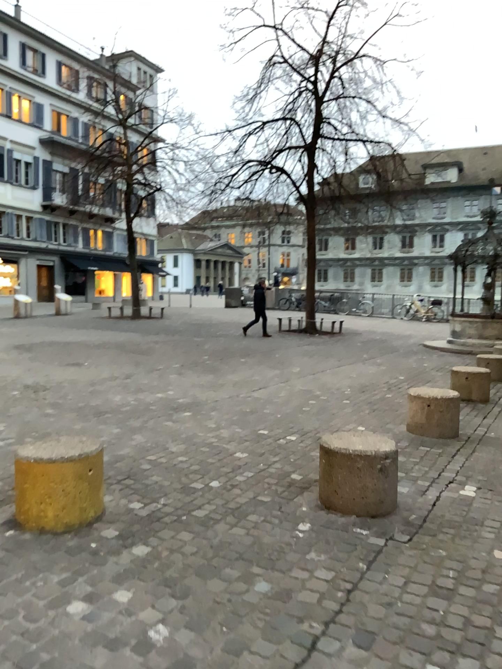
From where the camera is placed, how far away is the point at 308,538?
121 inches

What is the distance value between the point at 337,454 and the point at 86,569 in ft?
5.07

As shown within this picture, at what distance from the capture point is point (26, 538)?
9.85 feet

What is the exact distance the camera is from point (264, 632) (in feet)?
7.33

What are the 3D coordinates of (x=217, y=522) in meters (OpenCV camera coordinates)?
(-0.19, 1.14, 3.25)

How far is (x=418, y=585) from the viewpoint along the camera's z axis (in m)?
2.59

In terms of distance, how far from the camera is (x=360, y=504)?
11.0 ft

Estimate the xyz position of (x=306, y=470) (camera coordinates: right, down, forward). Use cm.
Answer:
(42, 107, 418)

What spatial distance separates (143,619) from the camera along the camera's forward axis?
2314 mm

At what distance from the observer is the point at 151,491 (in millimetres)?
3701

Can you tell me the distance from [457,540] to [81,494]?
6.87 ft

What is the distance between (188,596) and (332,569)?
72 cm

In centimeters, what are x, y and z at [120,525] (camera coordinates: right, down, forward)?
(-74, 113, 318)

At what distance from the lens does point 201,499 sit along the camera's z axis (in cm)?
359

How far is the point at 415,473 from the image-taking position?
422 cm
